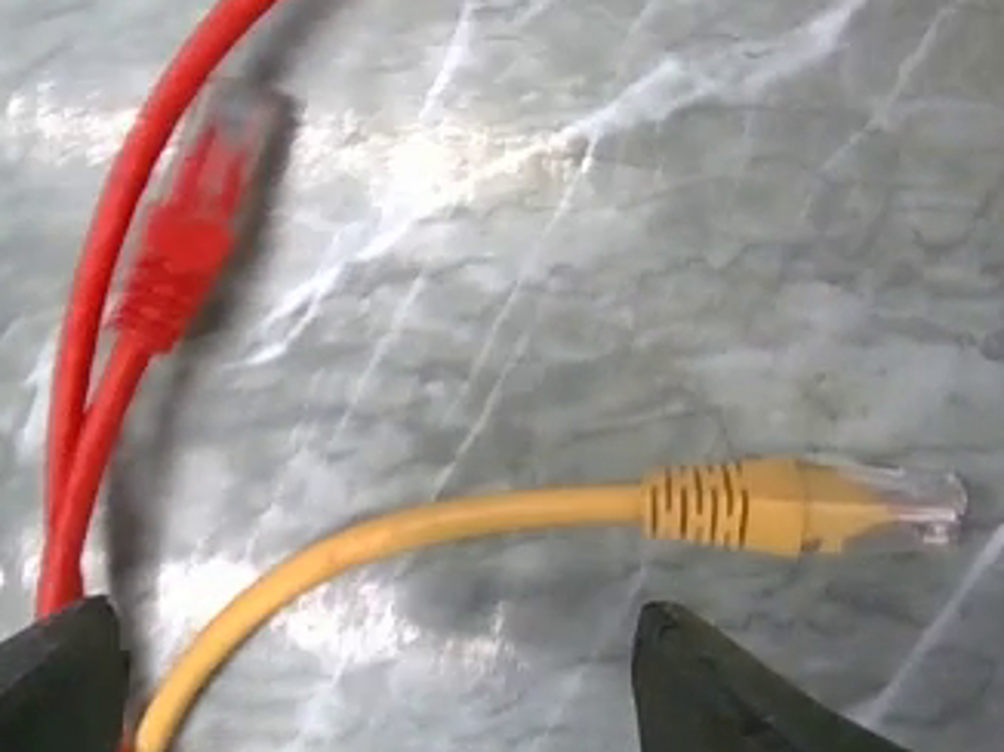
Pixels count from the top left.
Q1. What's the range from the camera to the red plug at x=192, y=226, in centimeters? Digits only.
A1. 18.7

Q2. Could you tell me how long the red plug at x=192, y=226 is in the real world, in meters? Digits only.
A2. 0.046

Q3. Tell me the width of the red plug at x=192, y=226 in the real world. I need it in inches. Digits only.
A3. 0.5

